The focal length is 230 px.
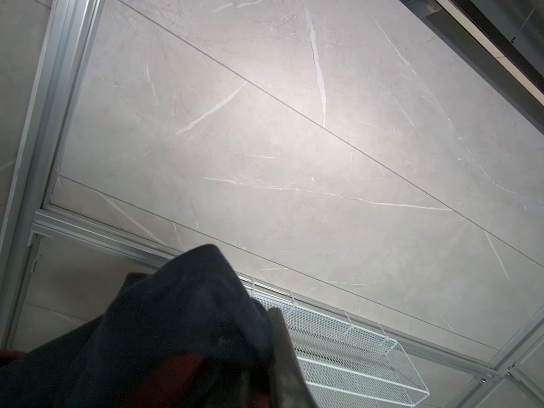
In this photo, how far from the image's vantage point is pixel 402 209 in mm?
475

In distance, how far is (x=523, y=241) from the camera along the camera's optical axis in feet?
1.866

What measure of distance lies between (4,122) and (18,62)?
7.8 cm

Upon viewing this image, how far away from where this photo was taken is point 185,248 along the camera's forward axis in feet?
1.344

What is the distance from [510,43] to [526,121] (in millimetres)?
166

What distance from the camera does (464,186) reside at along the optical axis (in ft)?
1.575

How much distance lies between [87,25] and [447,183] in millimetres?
638

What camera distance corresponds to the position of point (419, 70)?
380 millimetres

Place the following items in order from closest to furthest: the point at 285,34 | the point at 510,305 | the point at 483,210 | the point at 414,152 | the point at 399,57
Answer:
the point at 285,34, the point at 399,57, the point at 414,152, the point at 483,210, the point at 510,305

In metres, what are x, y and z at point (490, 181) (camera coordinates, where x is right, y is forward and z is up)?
(0.444, 0.487, 0.044)

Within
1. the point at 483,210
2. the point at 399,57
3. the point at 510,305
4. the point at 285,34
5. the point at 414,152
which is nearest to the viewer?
the point at 285,34

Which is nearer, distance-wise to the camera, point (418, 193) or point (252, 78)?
point (252, 78)

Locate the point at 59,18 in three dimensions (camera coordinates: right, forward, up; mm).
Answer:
(-256, 256, 208)

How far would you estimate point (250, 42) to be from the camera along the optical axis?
0.319 m

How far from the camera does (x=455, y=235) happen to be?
1.715ft

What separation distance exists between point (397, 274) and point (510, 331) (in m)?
0.459

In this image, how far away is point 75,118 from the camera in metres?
0.306

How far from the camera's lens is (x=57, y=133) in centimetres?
29.5

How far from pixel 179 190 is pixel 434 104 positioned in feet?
1.505

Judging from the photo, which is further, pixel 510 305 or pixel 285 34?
pixel 510 305

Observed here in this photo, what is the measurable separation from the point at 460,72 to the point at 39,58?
2.065 ft

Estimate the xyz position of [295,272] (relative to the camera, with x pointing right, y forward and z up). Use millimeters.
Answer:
(48, 478, -131)

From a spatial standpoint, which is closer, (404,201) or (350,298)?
(404,201)
